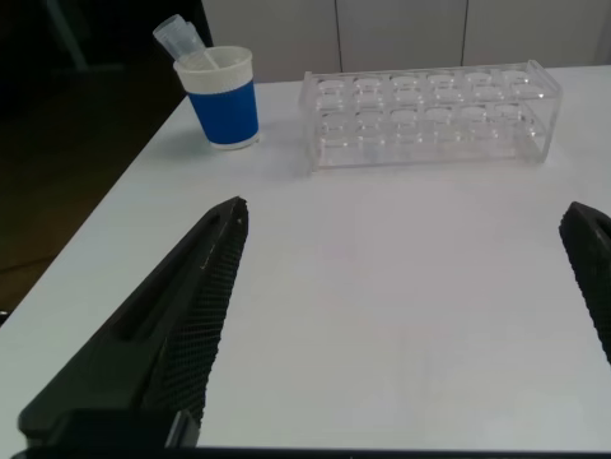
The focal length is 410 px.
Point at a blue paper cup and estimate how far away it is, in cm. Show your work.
Position in the image: (218, 88)
Edges: (207, 49), (249, 143)
Apparent size = sqrt((249 - 207)^2 + (143 - 49)^2) = 103 px
Actual size: about 10.6 cm
Distance = focal length * actual size / apparent size = 410 * 10.6 / 103 = 42.2 cm
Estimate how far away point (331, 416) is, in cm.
22.7
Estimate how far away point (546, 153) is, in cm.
40.2
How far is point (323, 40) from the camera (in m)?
1.286
